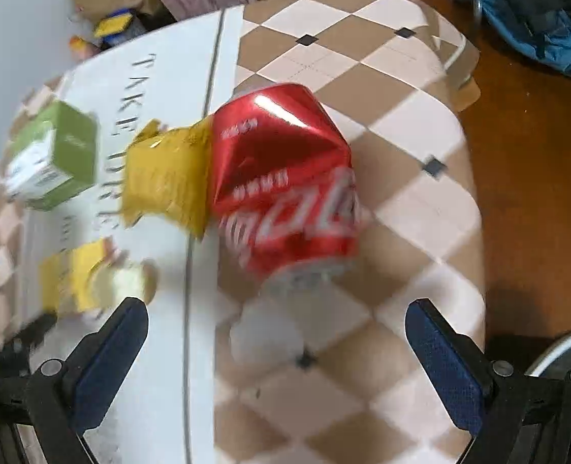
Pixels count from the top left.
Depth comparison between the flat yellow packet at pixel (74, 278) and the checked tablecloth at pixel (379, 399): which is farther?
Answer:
the flat yellow packet
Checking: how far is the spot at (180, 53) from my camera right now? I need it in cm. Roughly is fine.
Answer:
roughly 25 cm
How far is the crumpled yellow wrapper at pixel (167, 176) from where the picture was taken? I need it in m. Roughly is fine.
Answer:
roughly 0.18 m
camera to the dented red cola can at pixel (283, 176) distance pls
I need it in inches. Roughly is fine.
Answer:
roughly 6 in
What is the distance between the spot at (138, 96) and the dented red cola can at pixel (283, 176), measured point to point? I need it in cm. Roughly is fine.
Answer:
roughly 20 cm
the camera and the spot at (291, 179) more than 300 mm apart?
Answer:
no
